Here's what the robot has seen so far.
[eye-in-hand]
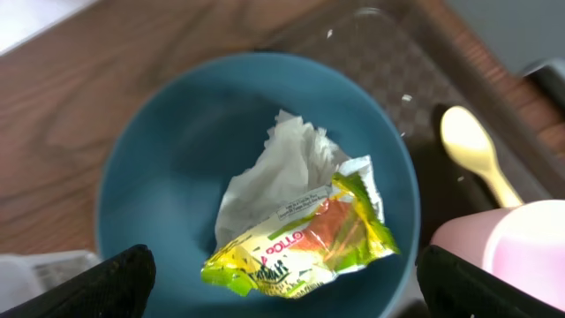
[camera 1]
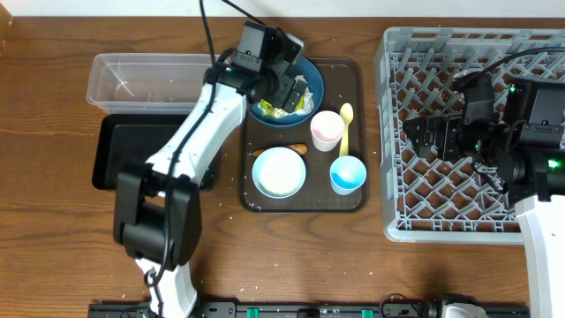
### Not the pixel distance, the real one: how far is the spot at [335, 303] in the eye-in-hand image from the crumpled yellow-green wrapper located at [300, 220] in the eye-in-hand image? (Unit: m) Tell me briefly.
Around 0.07 metres, point to point.

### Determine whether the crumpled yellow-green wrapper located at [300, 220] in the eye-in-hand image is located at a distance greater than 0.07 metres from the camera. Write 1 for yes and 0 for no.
1

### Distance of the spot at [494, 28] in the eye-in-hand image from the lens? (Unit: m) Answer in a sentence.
The spot at [494, 28] in the eye-in-hand image sits about 0.23 metres away.

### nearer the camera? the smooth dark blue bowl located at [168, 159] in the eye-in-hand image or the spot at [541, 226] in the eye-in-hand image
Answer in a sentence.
Pretty sure it's the spot at [541, 226] in the eye-in-hand image.

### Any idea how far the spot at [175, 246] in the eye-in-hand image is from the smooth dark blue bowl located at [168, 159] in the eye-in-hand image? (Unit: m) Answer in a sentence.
I get 0.06 metres.

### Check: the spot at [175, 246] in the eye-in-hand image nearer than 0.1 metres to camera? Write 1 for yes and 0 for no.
0

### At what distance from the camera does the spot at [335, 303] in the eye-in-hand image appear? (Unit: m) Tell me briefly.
0.19 metres, roughly.

